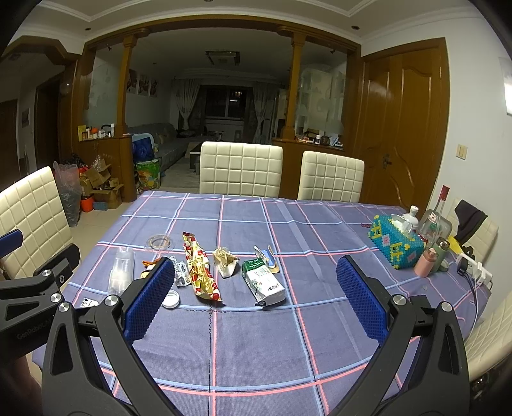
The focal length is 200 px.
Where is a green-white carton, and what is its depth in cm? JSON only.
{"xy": [263, 283], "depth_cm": 35.5}
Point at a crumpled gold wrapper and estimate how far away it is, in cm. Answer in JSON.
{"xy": [226, 261], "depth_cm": 41.8}
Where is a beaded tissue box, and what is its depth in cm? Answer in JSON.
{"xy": [395, 245], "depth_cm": 47.3}
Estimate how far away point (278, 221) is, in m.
0.666
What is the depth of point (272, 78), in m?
4.753
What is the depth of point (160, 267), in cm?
10.2
